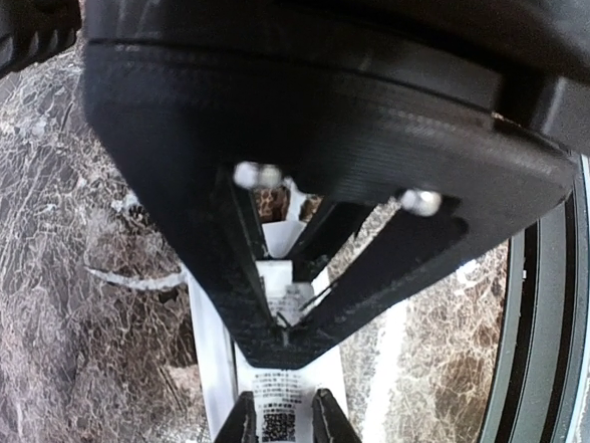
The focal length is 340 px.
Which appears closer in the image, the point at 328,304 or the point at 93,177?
the point at 328,304

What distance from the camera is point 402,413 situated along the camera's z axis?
11.8cm

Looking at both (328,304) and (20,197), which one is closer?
(328,304)

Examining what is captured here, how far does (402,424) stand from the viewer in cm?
11.7

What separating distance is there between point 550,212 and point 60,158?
0.248m

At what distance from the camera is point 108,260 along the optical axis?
0.428 ft

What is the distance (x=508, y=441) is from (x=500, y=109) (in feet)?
0.510

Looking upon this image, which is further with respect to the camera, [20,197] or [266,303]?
[20,197]

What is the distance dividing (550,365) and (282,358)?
136 mm

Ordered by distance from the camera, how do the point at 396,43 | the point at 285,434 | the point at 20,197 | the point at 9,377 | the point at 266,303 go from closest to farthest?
the point at 396,43
the point at 266,303
the point at 285,434
the point at 9,377
the point at 20,197

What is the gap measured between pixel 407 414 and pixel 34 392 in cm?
16.4

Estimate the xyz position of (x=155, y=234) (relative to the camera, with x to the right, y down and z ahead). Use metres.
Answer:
(-0.058, 0.005, 0.134)

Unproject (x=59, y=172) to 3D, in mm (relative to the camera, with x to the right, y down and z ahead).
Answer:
(-115, -24, 141)

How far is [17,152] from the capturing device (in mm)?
143

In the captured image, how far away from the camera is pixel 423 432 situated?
0.380 feet

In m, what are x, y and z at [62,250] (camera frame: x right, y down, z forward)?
(-0.105, 0.013, 0.131)

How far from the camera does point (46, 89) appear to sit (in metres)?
0.154

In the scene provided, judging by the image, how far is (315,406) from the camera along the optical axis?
81mm

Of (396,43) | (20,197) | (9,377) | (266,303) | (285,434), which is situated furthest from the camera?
(20,197)

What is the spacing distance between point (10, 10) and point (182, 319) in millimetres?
116

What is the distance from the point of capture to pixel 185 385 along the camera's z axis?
0.119m

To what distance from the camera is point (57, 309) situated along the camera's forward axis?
0.405ft

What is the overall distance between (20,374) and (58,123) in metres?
0.129
